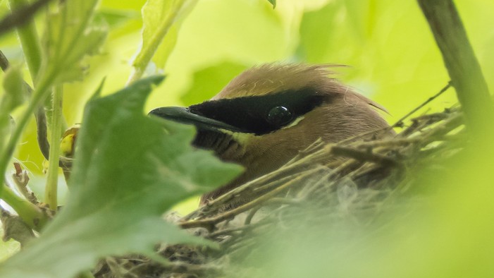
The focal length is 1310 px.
[request] Tell me the distance between the camera and the thin stem at column 54, row 147. Answer in a sentence.
[reply] From the viewpoint of this photo, the thin stem at column 54, row 147 is 26.1 cm away.
[request] Tell me the distance between the camera and the point at column 86, row 188. Answer in a sentence.
[reply] From the viewpoint of this photo, the point at column 86, row 188 is 21.1 cm away.
[request] Tell me the distance between the camera and the green leaf at column 72, row 36. Answer in a sentence.
[reply] From the viewpoint of this photo, the green leaf at column 72, row 36 is 21.3 cm away.
[request] Tell me the distance between the camera and the point at column 490, row 243. Answer in a sentence.
[reply] From the viewpoint of this photo, the point at column 490, row 243 is 14.4 cm away.
[request] Tell me the distance between the camera and the point at column 414, row 142. Answer in a sentence.
[reply] From the viewpoint of this photo, the point at column 414, row 142 is 27.2 cm away.
[request] Tell me the distance between the camera and the point at column 125, row 174. Answer in a sentence.
[reply] From the viewpoint of this photo, the point at column 125, row 174 is 21.1 cm away.
[request] What is the direct line distance between the thin stem at column 54, row 147 and the green leaf at column 72, row 36? Answer in a sentence.
[reply] The segment joining the thin stem at column 54, row 147 and the green leaf at column 72, row 36 has a length of 5.1 cm.
